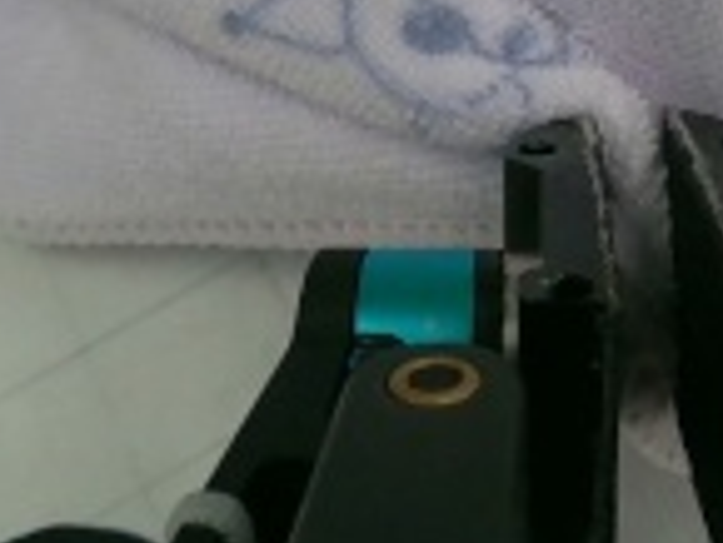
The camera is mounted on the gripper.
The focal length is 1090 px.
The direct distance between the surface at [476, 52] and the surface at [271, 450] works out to 5.1 cm.
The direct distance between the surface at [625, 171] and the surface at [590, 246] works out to 2.6 cm.
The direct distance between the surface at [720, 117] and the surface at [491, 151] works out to 2.4 cm.
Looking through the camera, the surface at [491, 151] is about 11.1 cm away.
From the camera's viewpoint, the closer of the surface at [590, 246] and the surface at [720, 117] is the surface at [590, 246].
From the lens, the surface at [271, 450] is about 7.5 cm away.
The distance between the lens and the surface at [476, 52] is 10.8 cm.
